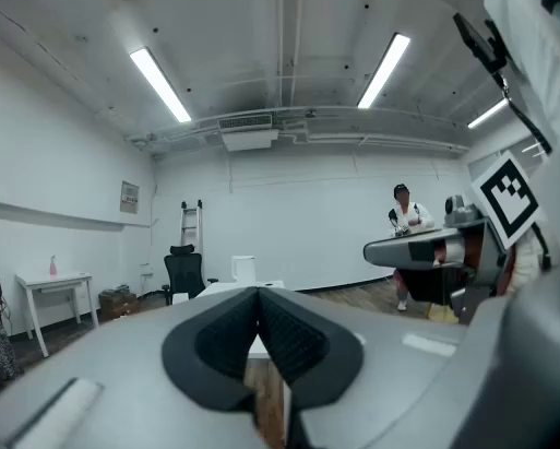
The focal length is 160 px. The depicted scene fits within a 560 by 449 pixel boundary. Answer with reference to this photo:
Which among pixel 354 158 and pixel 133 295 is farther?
pixel 354 158

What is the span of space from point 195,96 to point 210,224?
205.9 cm

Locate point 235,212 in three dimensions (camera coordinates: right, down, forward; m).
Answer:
(-0.754, -0.199, 2.700)

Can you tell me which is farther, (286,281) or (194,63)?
(286,281)

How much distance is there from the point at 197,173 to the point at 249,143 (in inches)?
44.78

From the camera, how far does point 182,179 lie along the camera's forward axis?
8.749 feet

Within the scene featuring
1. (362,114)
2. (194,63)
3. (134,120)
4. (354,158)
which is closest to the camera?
(194,63)

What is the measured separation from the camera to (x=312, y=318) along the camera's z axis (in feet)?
0.26

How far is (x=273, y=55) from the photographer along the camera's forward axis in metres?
1.39

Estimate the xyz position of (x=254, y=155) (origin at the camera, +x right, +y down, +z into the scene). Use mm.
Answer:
(-436, -1242, 2779)

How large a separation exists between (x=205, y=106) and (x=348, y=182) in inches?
107.83

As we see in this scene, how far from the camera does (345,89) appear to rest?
2143mm

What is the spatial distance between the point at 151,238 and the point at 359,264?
3.77 m

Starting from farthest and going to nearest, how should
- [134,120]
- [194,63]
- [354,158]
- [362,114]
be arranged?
[354,158] → [362,114] → [134,120] → [194,63]

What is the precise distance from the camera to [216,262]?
103.17 inches

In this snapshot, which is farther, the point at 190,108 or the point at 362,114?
the point at 362,114

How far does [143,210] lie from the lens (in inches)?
91.58

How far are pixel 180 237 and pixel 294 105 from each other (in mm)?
3001

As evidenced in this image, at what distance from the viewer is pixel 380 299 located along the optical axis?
6.723 feet

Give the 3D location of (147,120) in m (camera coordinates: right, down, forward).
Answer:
(-2.059, -1.630, 1.798)

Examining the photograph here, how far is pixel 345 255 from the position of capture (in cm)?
274.0

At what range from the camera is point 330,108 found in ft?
7.73

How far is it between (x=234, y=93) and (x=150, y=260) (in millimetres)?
3210
